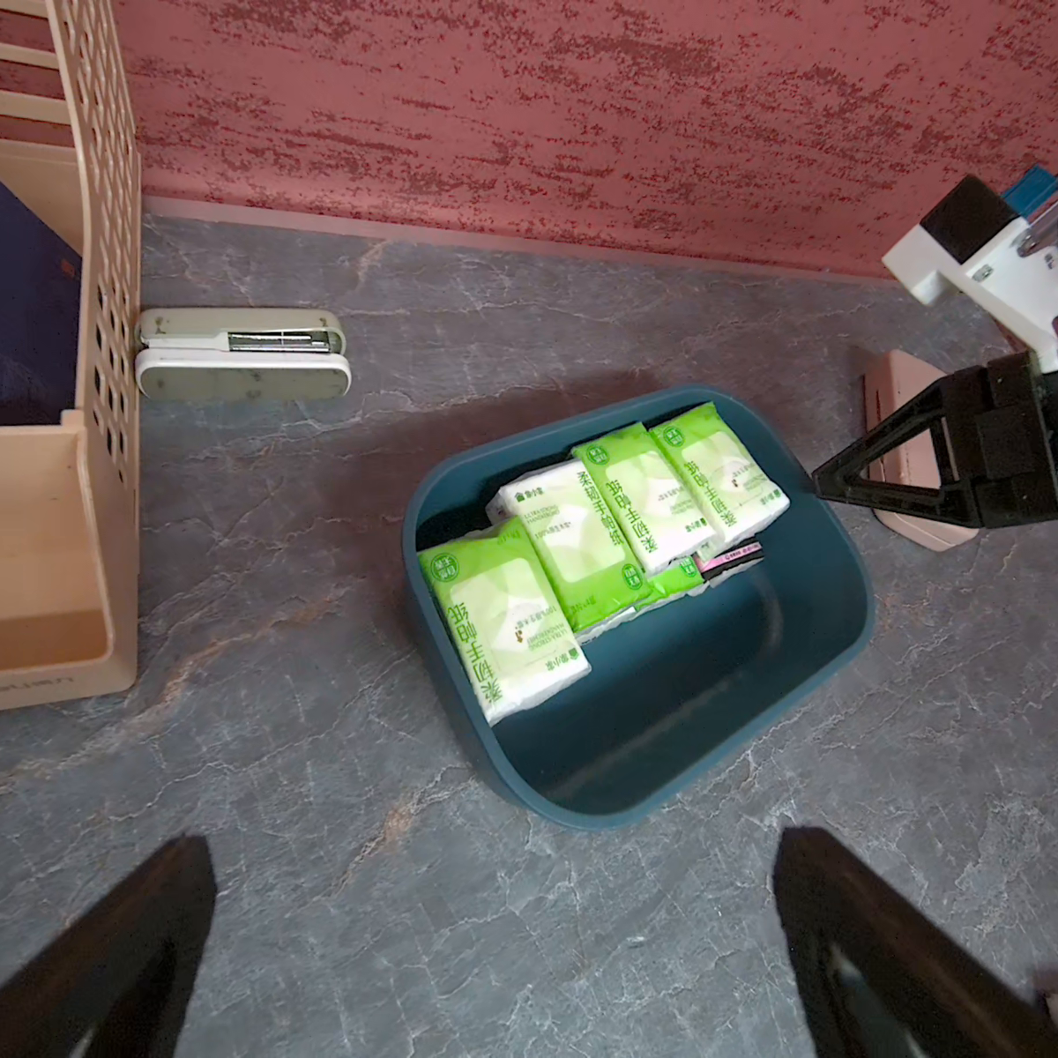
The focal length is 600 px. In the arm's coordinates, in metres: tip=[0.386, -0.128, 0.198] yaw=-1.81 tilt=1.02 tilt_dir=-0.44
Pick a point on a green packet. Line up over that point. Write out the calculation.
Green packet: at (523, 659)
Going straight down, the gripper lands at: (359, 878)
Offset right in the picture ≈ 0.052 m
Offset up in the picture ≈ 0.074 m
Picture right, in the arm's axes = (cos(yaw), sin(yaw)) = (cos(-1.81), sin(-1.81)) = (-0.237, -0.972)
Picture up, in the arm's axes = (-sin(yaw), cos(yaw)) = (0.972, -0.237)
Move = offset right × picture right + offset up × picture up = 0.052 × (-0.237, -0.972) + 0.074 × (0.972, -0.237) = (0.060, -0.068) m
New position = tip + move = (0.386, -0.128) + (0.060, -0.068) = (0.446, -0.196) m
Length of the move = √(0.060² + (-0.068)²) = 0.091 m
Lined up before moving (within 0.02 m)? 0.091 ≥ 0.02, so no
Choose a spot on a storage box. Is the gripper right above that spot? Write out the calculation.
Storage box: at (705, 670)
Going straight down, the gripper lands at: (359, 878)
Offset right in the picture ≈ 0.186 m
Offset up in the picture ≈ 0.098 m
Picture right, in the arm's axes = (cos(yaw), sin(yaw)) = (cos(-1.81), sin(-1.81)) = (-0.237, -0.972)
Picture up, in the arm's axes = (-sin(yaw), cos(yaw)) = (0.972, -0.237)
Move = offset right × picture right + offset up × picture up = 0.186 × (-0.237, -0.972) + 0.098 × (0.972, -0.237) = (0.051, -0.204) m
New position = tip + move = (0.386, -0.128) + (0.051, -0.204) = (0.437, -0.332) m
Length of the move = √(0.051² + (-0.204)²) = 0.210 m
Lined up (within 0.02 m)? 0.210 ≥ 0.02, so no
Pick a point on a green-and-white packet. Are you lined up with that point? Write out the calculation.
Green-and-white packet: at (652, 504)
Going straight down, the gripper lands at: (359, 878)
Offset right in the picture ≈ 0.125 m
Offset up in the picture ≈ 0.158 m
Picture right, in the arm's axes = (cos(yaw), sin(yaw)) = (cos(-1.81), sin(-1.81)) = (-0.237, -0.972)
Picture up, in the arm's axes = (-sin(yaw), cos(yaw)) = (0.972, -0.237)
Move = offset right × picture right + offset up × picture up = 0.125 × (-0.237, -0.972) + 0.158 × (0.972, -0.237) = (0.124, -0.159) m
New position = tip + move = (0.386, -0.128) + (0.124, -0.159) = (0.510, -0.287) m
Length of the move = √(0.124² + (-0.159)²) = 0.202 m
Lined up (within 0.02 m)? 0.202 ≥ 0.02, so no
